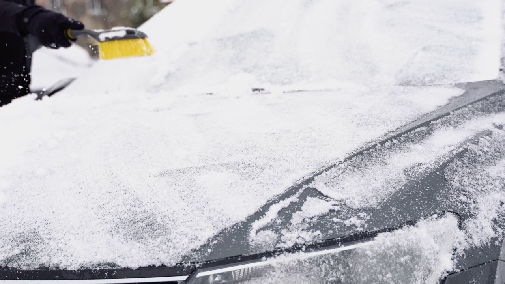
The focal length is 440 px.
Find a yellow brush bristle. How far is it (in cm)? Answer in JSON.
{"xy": [124, 48], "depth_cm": 174.9}
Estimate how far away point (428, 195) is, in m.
0.98
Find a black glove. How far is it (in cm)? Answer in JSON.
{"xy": [49, 27], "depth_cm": 172.0}
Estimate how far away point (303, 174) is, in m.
1.02
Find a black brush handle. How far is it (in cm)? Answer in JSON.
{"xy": [81, 33], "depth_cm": 174.3}
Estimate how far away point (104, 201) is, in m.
1.02
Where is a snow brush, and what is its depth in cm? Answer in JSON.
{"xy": [116, 42], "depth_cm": 174.3}
